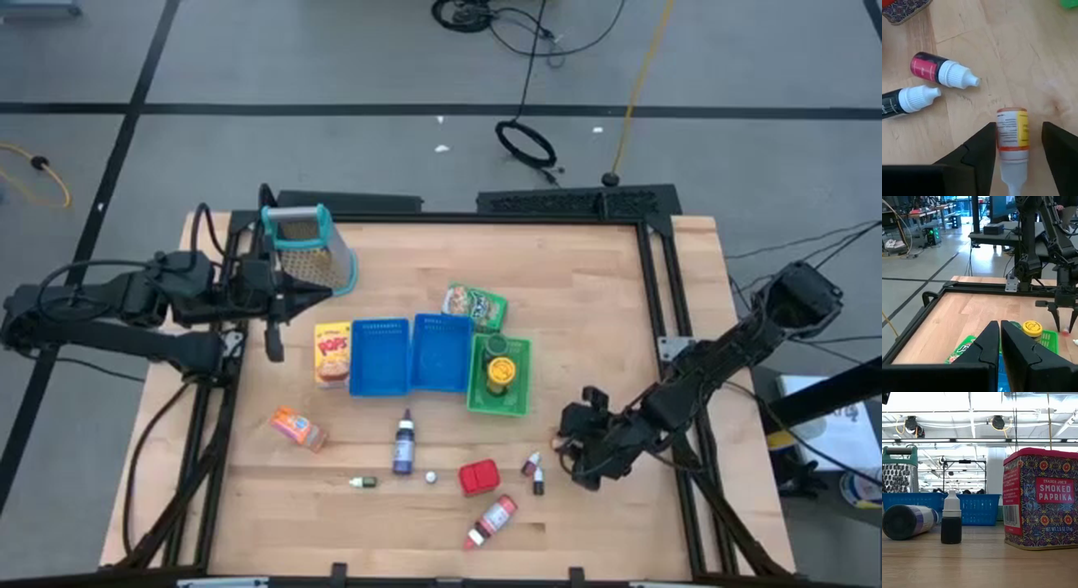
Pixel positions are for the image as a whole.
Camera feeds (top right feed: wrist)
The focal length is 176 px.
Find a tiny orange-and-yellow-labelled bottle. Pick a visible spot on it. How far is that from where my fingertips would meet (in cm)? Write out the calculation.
Where the fingertips would meet: at (1019, 128), depth: about 10.9 cm
Tiny orange-and-yellow-labelled bottle: at (1012, 132), depth: about 9.6 cm
Ahead = object depth - fingertip depth = 9.6 - 10.9 = -1.3 cm
Right of the fingertips: about -0.5 cm
Down from the fingertips: about 0.0 cm
Total distance = sqrt(ahead^2 + right^2 + down^2) = sqrt((-1.3)^2 + (-0.5)^2 + 0.0^2) = 1.4 cm
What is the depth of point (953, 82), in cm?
11.2
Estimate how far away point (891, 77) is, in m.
0.140
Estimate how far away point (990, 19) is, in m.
0.134
